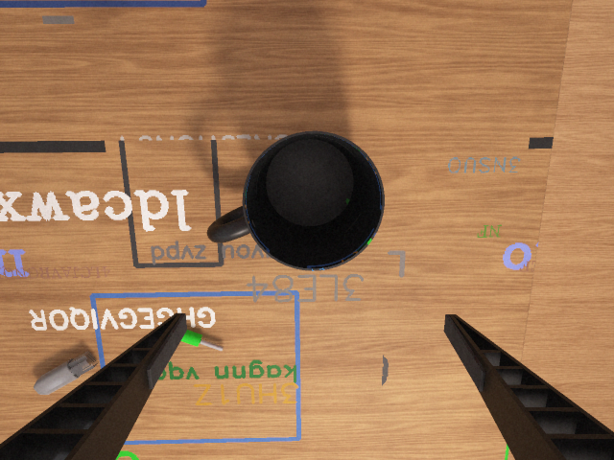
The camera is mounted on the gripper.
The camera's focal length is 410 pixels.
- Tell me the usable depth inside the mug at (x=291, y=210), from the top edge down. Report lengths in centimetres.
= 7.0
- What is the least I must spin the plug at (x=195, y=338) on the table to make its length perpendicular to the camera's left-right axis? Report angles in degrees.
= 63
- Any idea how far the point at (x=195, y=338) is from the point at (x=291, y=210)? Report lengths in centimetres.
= 11.7
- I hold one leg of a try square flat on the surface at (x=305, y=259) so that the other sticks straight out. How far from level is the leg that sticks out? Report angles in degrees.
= 3
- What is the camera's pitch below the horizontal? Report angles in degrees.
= 75
